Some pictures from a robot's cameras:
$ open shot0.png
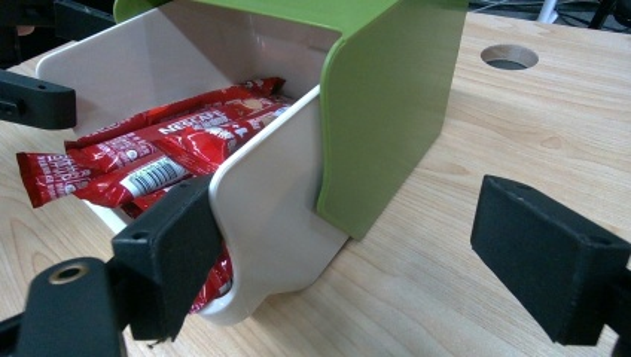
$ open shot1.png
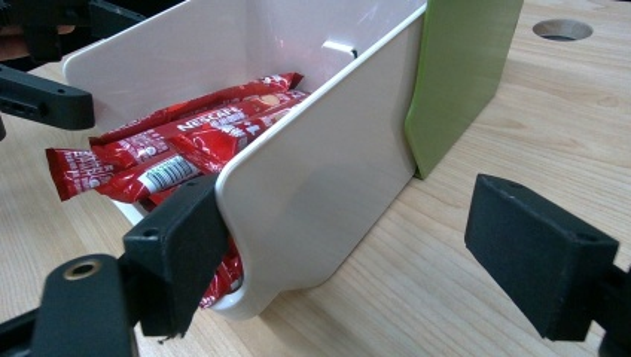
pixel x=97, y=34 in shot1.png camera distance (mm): 223
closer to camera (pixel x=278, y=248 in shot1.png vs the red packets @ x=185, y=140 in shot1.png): pixel x=278, y=248 in shot1.png
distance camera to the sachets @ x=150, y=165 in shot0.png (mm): 148
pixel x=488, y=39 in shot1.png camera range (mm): 195
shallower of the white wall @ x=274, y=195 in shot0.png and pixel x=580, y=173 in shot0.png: white wall @ x=274, y=195 in shot0.png
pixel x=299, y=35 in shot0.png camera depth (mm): 211
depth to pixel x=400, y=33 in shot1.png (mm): 127
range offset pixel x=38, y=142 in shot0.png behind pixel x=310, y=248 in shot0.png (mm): 155
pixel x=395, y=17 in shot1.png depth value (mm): 163
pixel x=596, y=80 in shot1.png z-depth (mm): 262
